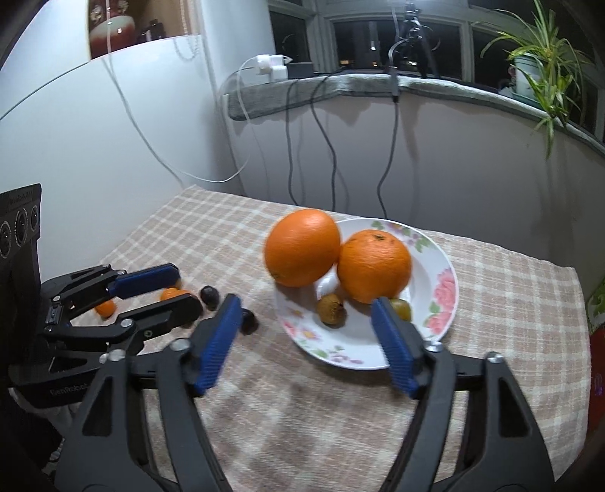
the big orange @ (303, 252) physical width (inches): 2.8
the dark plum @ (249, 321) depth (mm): 214
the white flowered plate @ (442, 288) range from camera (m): 0.190
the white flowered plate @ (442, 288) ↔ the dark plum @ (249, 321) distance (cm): 19.0
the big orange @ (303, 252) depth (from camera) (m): 0.186
